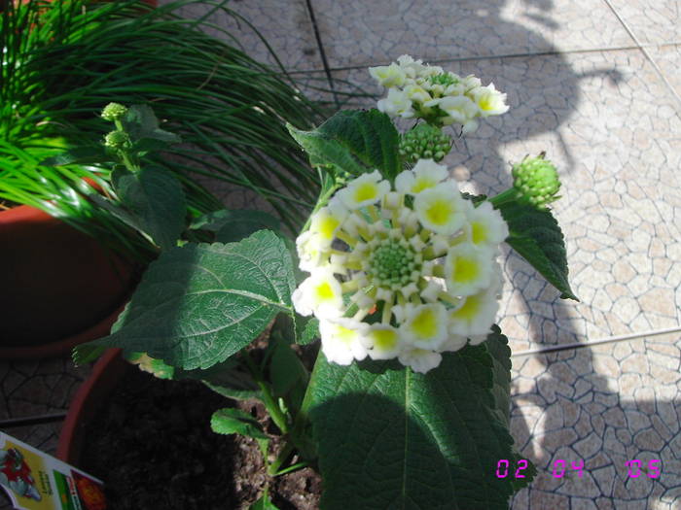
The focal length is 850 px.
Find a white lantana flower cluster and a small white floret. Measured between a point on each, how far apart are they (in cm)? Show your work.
White lantana flower cluster: pixel (402, 268), depth ≈ 16.9 cm
Small white floret: pixel (441, 208), depth ≈ 16.9 cm
Offset across the image ≈ 1.4 cm
Depth offset = 16.9 - 16.9 = 0.0 cm
Distance = sqrt(offset across the image^2 + depth offset^2) = sqrt(1.4^2 + 0.0^2) = 1.4 cm
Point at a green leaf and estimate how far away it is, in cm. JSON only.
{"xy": [204, 302], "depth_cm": 18.9}
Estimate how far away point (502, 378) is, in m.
0.200
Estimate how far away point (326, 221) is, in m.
0.172
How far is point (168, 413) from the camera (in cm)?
25.9
